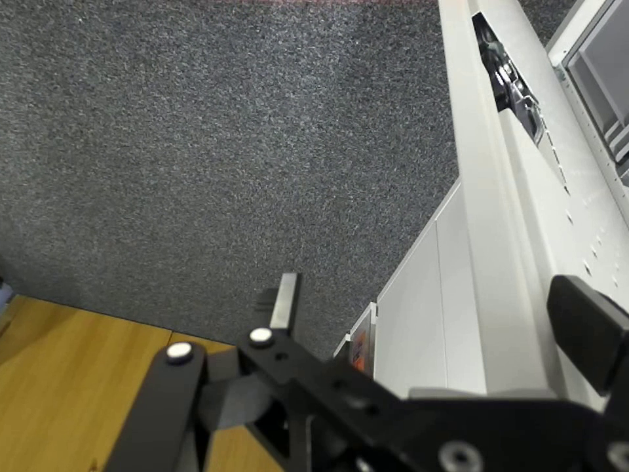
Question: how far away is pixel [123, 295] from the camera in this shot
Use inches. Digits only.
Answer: 103.1

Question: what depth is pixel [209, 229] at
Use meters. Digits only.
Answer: 2.061

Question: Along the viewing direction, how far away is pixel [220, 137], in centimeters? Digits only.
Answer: 166.8

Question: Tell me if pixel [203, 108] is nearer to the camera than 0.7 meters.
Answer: No

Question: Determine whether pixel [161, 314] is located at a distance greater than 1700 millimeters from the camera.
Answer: Yes

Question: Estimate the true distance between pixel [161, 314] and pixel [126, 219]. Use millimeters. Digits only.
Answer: 822

